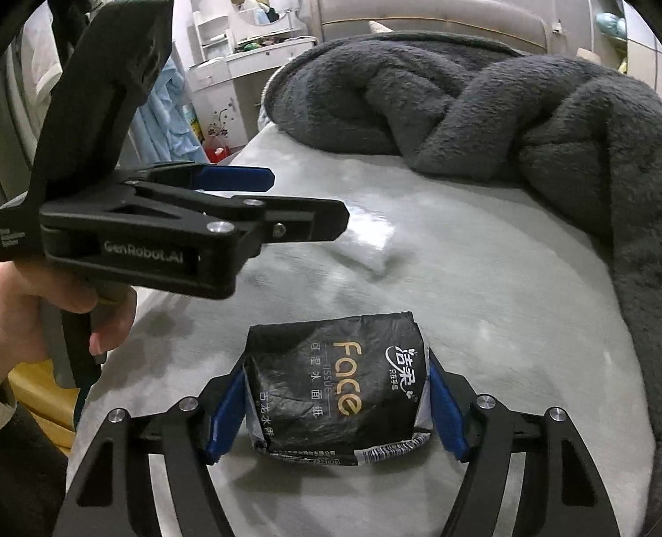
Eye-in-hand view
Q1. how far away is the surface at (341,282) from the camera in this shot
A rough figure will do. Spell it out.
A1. One hundred sixty-one millimetres

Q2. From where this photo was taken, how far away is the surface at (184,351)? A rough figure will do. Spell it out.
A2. One hundred forty-two millimetres

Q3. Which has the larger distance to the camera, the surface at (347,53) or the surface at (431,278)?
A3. The surface at (347,53)

